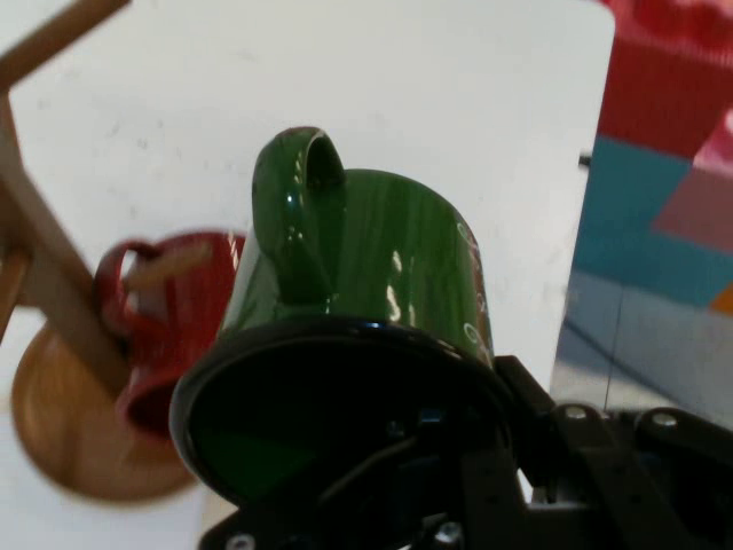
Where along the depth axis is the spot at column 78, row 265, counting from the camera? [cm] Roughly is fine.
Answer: 31 cm.
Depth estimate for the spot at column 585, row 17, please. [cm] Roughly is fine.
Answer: Roughly 64 cm.
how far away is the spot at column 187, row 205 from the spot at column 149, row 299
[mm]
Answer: Estimated: 185 mm.
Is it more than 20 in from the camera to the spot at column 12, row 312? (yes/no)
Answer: No
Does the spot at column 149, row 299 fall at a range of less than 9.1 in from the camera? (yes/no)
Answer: No
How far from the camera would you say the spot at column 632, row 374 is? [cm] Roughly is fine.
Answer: The spot at column 632, row 374 sits about 110 cm away.
